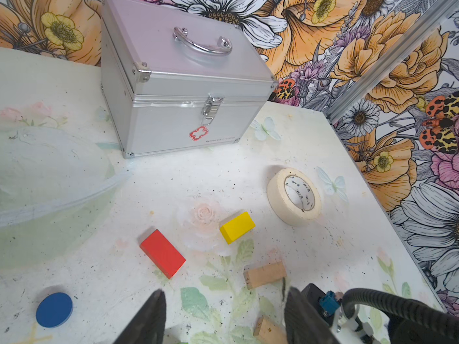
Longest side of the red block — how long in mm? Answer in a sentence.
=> The object referred to as the red block is roughly 60 millimeters long.
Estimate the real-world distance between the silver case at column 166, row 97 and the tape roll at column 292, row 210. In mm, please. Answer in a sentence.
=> A string stretched from the silver case at column 166, row 97 to the tape roll at column 292, row 210 would measure 294 millimeters.
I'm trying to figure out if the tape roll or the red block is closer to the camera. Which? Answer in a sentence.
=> Checking the tape roll against the red block, the one with less depth is the red block.
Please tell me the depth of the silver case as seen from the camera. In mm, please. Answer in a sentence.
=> The distance from the camera to the silver case is 298 millimeters.
